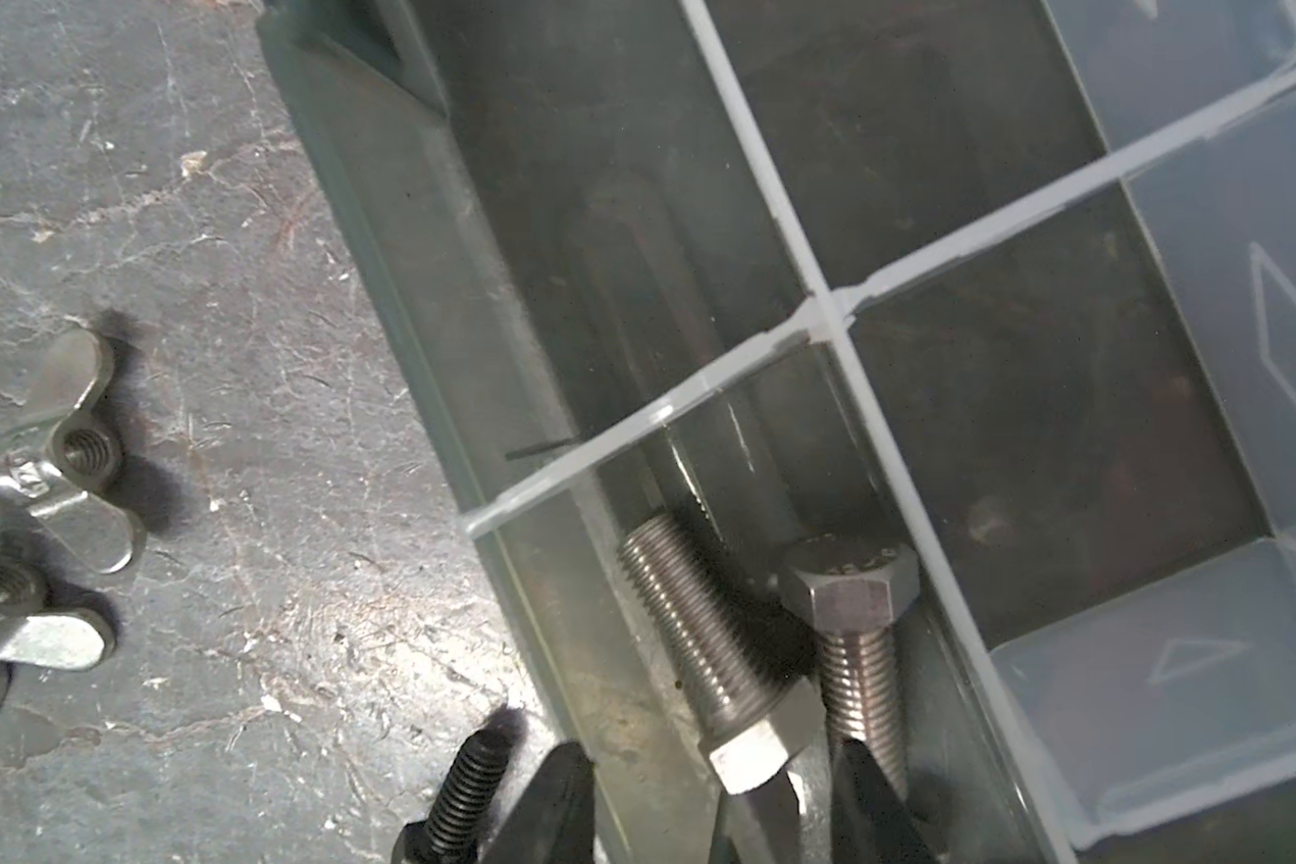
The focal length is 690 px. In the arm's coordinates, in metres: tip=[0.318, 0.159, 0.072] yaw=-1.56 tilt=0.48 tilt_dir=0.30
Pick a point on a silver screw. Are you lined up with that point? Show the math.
Silver screw: at (846, 587)
Going straight down, the gripper lands at: (733, 679)
Offset right in the picture ≈ 0.021 m
Offset up in the picture ≈ 0.019 m
Picture right, in the arm's axes = (cos(yaw), sin(yaw)) = (cos(-1.56), sin(-1.56)) = (0.011, -1.000)
Picture up, in the arm's axes = (-sin(yaw), cos(yaw)) = (1.000, 0.011)
Move = offset right × picture right + offset up × picture up = 0.021 × (0.011, -1.000) + 0.019 × (1.000, 0.011) = (0.019, -0.021) m
Goal = tip + move = (0.318, 0.159) + (0.019, -0.021) = (0.337, 0.138) m
Length of the move = √(0.019² + (-0.021)²) = 0.028 m
Lined up (within 0.02 m)? 0.028 ≥ 0.02, so no
